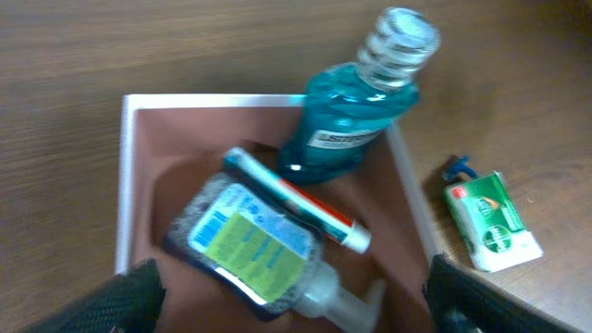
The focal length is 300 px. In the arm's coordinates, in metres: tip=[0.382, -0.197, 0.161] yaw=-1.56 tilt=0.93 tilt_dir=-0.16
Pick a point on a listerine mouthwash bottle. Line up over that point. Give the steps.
Listerine mouthwash bottle: pixel (363, 92)
Going straight down, the gripper lands at: (253, 295)
Gap right in the image ~ 0.050 m
Gap up in the image ~ 0.109 m
Image right, in the arm's axes = (cos(yaw), sin(yaw)) = (cos(-1.56), sin(-1.56)) = (0.011, -1.000)
Image up, in the arm's axes = (-sin(yaw), cos(yaw)) = (1.000, 0.011)
Move = gap right * image right + gap up * image up = 0.050 * (0.011, -1.000) + 0.109 * (1.000, 0.011) = (0.110, -0.049) m
New position = tip + move = (0.382, -0.197) + (0.110, -0.049) = (0.492, -0.246) m
Distance to move = sqrt(0.110**2 + (-0.049)**2) = 0.120 m
Lined up before moving (within 0.02 m)? 0.120 >= 0.02, so no
